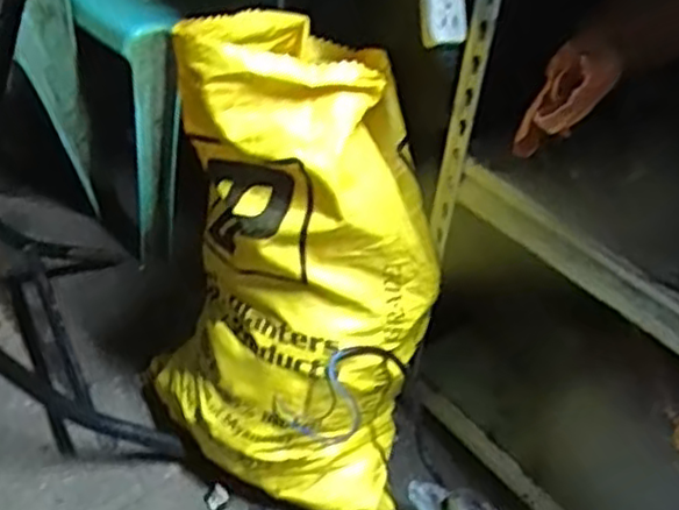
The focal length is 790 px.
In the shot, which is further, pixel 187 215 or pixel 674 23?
pixel 187 215

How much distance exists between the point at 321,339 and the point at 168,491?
12.43 inches

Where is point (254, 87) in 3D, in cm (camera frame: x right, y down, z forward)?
(-8.7, -16.8, 79.0)

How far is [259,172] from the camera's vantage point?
2.731 feet

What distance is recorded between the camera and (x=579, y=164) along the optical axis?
84.9cm

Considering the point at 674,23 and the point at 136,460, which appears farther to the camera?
the point at 136,460

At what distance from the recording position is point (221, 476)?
1.008m

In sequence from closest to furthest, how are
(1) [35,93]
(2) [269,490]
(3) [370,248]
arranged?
(3) [370,248], (2) [269,490], (1) [35,93]

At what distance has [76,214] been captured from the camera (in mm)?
1480

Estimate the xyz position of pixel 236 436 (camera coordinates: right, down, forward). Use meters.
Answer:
(-0.124, 0.218, 0.938)

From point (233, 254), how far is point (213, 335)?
122mm

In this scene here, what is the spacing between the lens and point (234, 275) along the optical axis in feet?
3.016

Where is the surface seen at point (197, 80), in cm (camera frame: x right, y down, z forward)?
(-14.5, -17.6, 79.3)

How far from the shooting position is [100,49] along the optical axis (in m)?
1.221

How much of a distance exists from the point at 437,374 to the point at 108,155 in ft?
2.386

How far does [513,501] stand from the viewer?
105.3 centimetres

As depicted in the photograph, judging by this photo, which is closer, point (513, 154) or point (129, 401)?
point (513, 154)

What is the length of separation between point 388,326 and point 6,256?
741 mm

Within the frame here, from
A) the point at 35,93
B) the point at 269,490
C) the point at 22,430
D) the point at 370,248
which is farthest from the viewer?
the point at 35,93

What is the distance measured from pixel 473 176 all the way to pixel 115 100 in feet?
2.270

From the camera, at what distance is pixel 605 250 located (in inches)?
31.84

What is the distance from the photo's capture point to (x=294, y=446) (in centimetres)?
93.8

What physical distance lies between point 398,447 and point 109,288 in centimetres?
59.9
